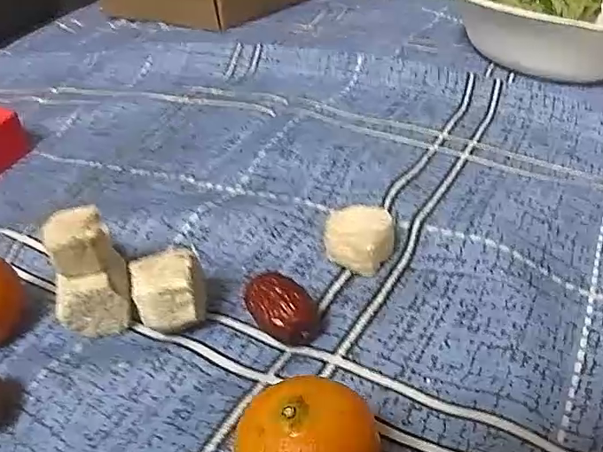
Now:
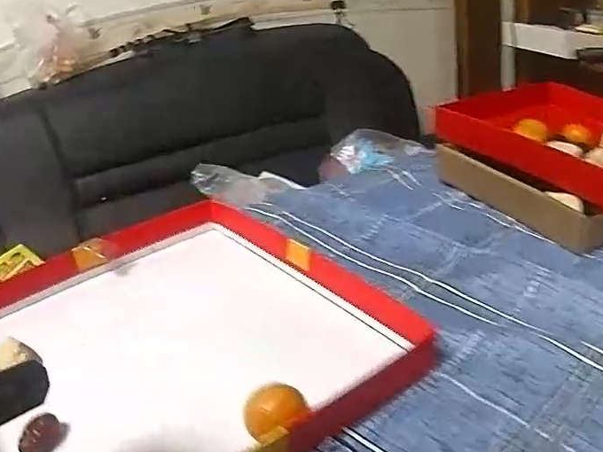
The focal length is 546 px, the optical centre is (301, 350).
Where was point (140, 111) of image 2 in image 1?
out of view
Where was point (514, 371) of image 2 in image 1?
[104, 129]
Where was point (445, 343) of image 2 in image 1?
[46, 129]
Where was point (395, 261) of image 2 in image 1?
[33, 87]
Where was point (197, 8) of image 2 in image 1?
out of view
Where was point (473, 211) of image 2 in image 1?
[127, 30]
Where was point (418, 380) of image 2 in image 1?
[13, 164]
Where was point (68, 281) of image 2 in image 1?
out of view
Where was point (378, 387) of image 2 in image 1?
out of view
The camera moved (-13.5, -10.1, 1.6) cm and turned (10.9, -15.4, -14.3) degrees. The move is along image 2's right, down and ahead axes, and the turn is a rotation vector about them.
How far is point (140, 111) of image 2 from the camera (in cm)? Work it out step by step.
In image 1: out of view, so can't triangulate
Depth by eye ≈ 111.7 cm
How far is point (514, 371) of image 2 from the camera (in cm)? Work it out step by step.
In image 1: (104, 129)
Lens distortion: too large to triangulate
Depth by eye ≈ 31.6 cm
